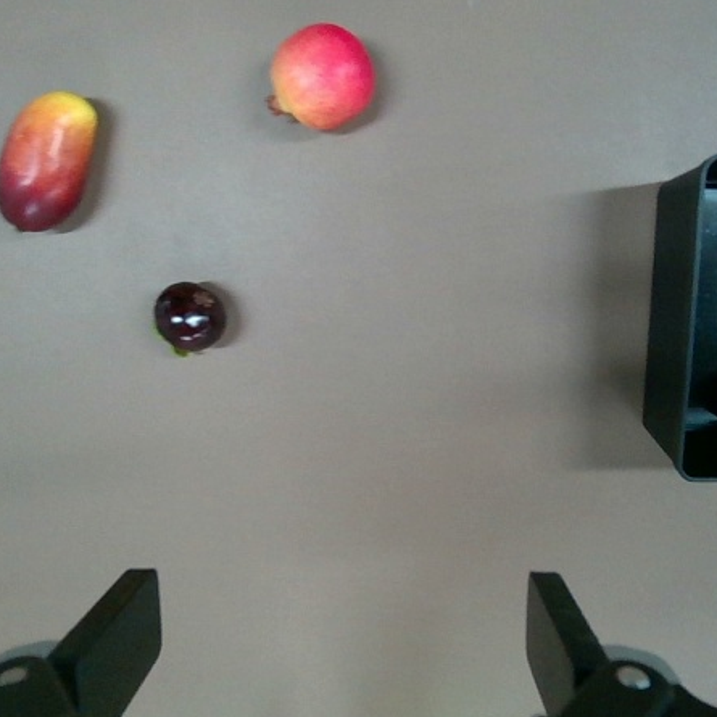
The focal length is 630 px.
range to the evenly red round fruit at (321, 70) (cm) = 46
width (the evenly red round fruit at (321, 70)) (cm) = 8
